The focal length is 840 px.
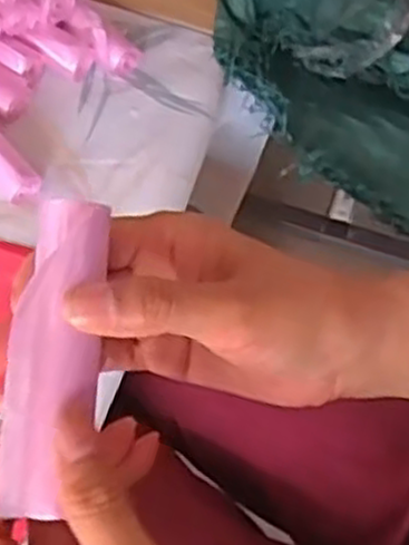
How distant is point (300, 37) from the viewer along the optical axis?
0.699 metres

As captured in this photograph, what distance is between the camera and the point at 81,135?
680 millimetres

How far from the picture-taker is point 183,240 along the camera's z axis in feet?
1.114

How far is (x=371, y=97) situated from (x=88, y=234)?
0.490m

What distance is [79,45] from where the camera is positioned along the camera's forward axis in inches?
26.56

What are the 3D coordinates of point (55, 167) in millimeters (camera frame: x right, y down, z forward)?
(-120, -84, 668)

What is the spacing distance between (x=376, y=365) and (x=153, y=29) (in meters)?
0.464

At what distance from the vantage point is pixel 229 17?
71.7 centimetres

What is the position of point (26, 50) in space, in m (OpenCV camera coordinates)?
(-0.146, -0.181, 0.676)

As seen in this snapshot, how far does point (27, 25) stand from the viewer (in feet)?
2.224

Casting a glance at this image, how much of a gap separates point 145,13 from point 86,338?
1.646 ft

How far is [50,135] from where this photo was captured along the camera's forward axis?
67.6cm

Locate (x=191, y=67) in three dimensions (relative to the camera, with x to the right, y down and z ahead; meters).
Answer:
(-0.012, -0.173, 0.704)

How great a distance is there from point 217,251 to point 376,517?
0.973ft

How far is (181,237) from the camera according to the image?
34.0cm

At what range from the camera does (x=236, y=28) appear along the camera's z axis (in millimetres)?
715

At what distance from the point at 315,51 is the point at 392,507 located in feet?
1.209

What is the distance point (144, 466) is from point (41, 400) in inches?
2.09
